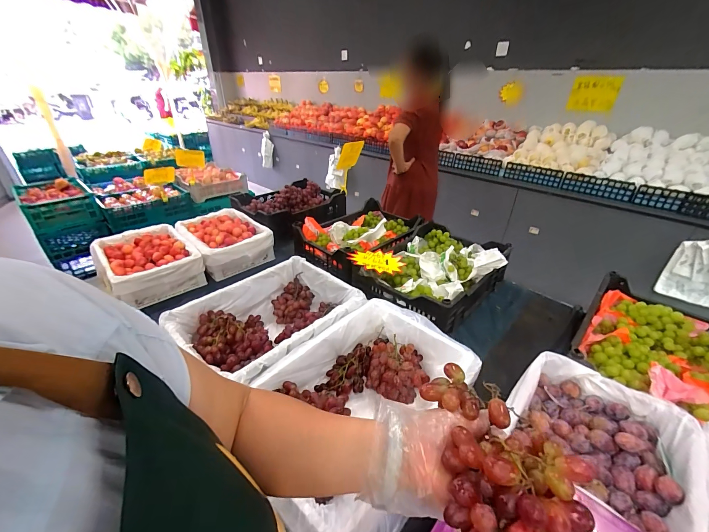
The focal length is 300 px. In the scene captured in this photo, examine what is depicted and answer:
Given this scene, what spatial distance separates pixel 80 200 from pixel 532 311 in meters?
2.82

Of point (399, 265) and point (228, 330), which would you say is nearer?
point (228, 330)

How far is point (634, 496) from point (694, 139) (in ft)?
6.15

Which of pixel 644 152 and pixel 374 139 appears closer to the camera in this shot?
pixel 644 152

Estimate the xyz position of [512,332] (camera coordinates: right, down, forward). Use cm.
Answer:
(48.4, 20.5, 92.2)

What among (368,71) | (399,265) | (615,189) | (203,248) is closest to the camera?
(399,265)

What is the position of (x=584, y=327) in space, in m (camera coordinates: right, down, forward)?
(0.611, 0.162, 0.799)

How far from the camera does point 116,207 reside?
7.077 feet

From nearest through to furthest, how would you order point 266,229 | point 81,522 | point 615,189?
point 81,522 < point 266,229 < point 615,189

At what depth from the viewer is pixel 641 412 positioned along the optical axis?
1.720ft

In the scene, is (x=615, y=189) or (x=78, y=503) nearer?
(x=78, y=503)

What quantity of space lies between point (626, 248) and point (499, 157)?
817 millimetres

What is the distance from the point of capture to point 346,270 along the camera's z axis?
104.8cm

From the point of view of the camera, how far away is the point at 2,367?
13.4 centimetres

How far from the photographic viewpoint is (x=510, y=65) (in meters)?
1.90

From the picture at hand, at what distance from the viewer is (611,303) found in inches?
32.79

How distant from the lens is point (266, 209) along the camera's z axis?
1472 millimetres

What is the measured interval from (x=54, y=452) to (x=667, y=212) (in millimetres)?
2043

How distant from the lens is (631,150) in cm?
152.8

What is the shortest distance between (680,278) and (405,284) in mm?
1424

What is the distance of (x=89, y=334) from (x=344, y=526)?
1.379 ft

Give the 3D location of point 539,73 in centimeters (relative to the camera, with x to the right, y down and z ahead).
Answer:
(110.7, -115.5, 180.7)

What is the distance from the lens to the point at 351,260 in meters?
0.97
